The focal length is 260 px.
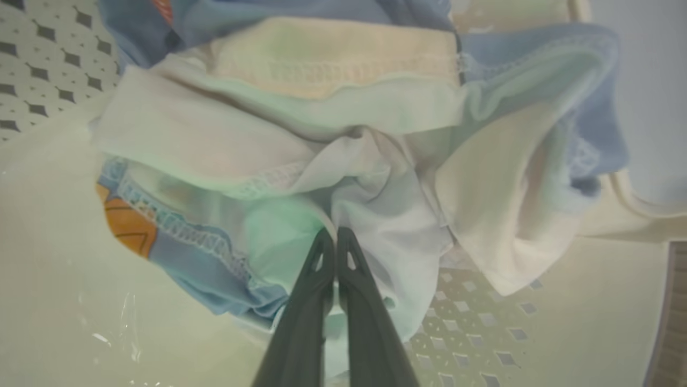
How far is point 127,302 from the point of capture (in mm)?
131

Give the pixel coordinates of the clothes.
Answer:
(279, 139)

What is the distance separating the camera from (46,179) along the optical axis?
0.351 feet

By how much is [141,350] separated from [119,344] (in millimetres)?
11

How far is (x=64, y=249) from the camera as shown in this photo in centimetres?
11.3

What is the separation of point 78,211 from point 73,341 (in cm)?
6.1

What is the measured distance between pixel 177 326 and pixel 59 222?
78 millimetres

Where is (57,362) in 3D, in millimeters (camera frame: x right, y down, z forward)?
(-133, 83, 112)

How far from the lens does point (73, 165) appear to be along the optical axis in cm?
11.3

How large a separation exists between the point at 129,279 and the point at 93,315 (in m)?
0.02

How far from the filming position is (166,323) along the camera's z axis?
0.462 feet

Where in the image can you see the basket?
(482, 332)

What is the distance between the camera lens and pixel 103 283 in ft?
0.41

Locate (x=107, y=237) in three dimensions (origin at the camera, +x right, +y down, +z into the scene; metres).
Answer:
(-0.117, 0.026, 0.127)

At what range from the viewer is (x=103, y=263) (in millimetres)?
125

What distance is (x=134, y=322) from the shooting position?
132 millimetres
